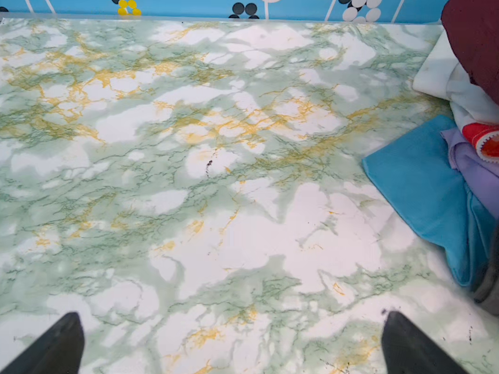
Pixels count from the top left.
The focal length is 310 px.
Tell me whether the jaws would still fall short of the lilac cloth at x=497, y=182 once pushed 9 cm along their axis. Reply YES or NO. YES
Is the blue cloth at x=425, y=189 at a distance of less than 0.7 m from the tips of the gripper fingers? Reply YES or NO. YES
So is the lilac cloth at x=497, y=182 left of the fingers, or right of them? Right, judging by the image.
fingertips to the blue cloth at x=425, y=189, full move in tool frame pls You'd move 22.3 cm right, 10.7 cm down and 23.0 cm forward.
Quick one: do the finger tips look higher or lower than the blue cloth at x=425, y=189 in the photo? The finger tips are lower in the photo.
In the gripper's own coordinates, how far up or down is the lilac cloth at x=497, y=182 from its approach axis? Shift 8.5 cm down.
